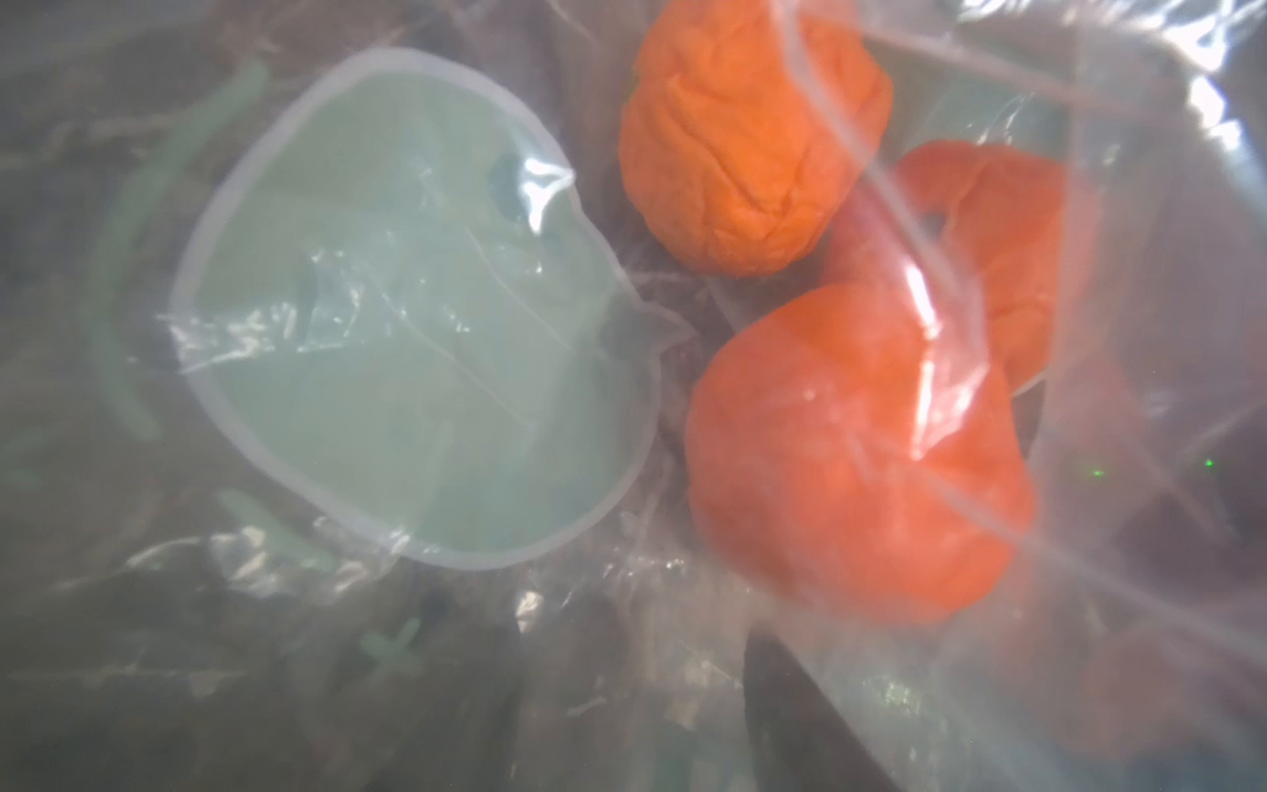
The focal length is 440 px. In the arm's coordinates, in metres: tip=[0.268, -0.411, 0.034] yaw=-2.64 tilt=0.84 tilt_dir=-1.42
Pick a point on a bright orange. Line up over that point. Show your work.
Bright orange: at (736, 166)
Going straight down, the gripper lands at: (598, 628)
Offset right in the image ~ 0.019 m
Offset up in the image ~ 0.101 m
Image right, in the arm's axes = (cos(yaw), sin(yaw)) = (cos(-2.64), sin(-2.64)) = (-0.877, -0.481)
Image up, in the arm's axes = (-sin(yaw), cos(yaw)) = (0.481, -0.877)
Move = offset right * image right + offset up * image up = 0.019 * (-0.877, -0.481) + 0.101 * (0.481, -0.877) = (0.032, -0.098) m
New position = tip + move = (0.268, -0.411) + (0.032, -0.098) = (0.300, -0.509) m
Length of the move = sqrt(0.032**2 + (-0.098)**2) = 0.103 m
Lined up already (within 0.02 m)? 0.103 >= 0.02, so no
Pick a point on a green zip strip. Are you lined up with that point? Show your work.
Green zip strip: at (147, 185)
Going straight down, the gripper lands at: (598, 628)
Offset right in the image ~ -0.111 m
Offset up in the image ~ 0.094 m
Image right, in the arm's axes = (cos(yaw), sin(yaw)) = (cos(-2.64), sin(-2.64)) = (-0.877, -0.481)
Image up, in the arm's axes = (-sin(yaw), cos(yaw)) = (0.481, -0.877)
Move = offset right * image right + offset up * image up = -0.111 * (-0.877, -0.481) + 0.094 * (0.481, -0.877) = (0.143, -0.029) m
New position = tip + move = (0.268, -0.411) + (0.143, -0.029) = (0.411, -0.440) m
Length of the move = sqrt(0.143**2 + (-0.029)**2) = 0.146 m
Lined up (within 0.02 m)? 0.146 >= 0.02, so no
